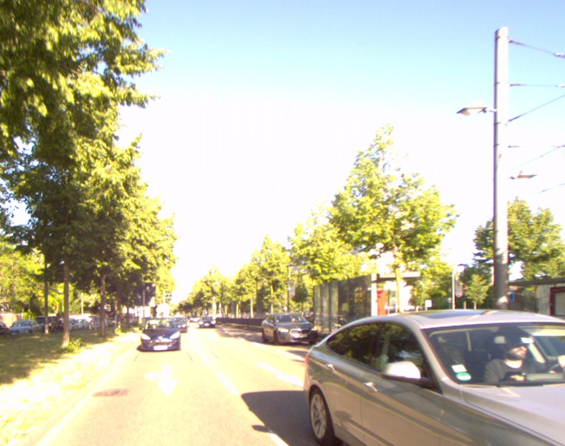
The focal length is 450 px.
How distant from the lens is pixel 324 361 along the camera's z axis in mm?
5389

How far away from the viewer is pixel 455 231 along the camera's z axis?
59.9 ft

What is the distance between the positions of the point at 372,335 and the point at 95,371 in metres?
9.18

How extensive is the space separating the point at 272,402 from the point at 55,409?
3899mm

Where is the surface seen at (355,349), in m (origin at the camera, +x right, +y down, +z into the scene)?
(0.71, 1.27, 4.75)

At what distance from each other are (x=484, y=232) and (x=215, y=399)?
26.1m

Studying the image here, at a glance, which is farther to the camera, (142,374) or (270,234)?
(270,234)

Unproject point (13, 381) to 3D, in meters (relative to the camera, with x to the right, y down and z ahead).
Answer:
(-5.91, 3.39, 8.61)

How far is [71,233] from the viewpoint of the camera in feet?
48.6

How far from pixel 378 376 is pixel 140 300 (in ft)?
159

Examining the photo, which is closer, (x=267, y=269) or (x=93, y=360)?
(x=93, y=360)

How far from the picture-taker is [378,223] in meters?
18.0

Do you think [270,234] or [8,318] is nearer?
[270,234]

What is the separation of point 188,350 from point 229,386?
1015cm

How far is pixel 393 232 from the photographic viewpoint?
17.2m

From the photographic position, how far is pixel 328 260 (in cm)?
2644

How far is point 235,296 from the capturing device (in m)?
54.8

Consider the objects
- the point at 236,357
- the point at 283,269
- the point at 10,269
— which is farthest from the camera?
the point at 10,269

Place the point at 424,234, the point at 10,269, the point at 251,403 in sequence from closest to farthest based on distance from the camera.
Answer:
the point at 251,403 → the point at 424,234 → the point at 10,269

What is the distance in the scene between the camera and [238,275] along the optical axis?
55.2 m

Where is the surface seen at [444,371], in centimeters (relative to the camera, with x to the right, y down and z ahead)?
(166, 161, 520)

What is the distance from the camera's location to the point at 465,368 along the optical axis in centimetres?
485

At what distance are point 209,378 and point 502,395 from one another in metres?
8.45
